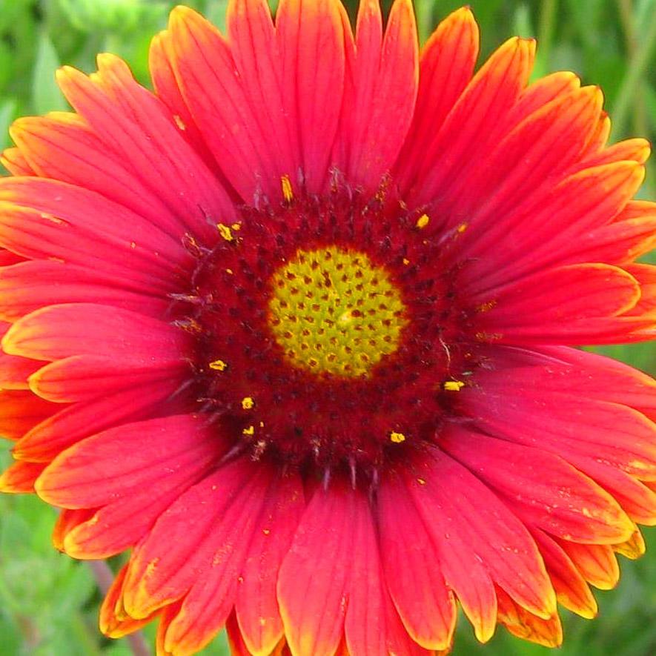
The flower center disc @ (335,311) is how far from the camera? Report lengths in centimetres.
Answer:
21.1 centimetres
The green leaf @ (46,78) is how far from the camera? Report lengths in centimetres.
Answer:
25.8 centimetres
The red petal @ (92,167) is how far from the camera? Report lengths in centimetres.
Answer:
20.3 centimetres
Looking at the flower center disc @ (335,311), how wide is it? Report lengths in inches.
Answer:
0.7 inches
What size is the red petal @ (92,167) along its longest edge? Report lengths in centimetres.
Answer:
2.8 centimetres
